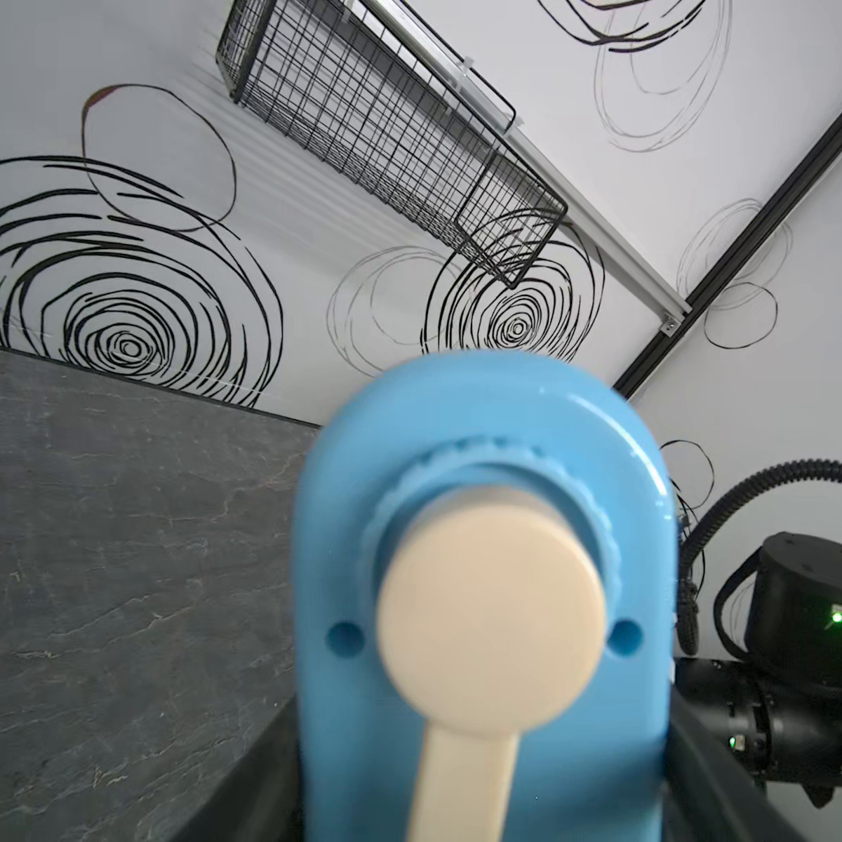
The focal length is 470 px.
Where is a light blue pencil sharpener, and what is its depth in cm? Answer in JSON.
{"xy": [486, 524], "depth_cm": 5.8}
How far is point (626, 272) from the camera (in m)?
0.780
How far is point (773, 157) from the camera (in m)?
0.760
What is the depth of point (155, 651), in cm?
33.1
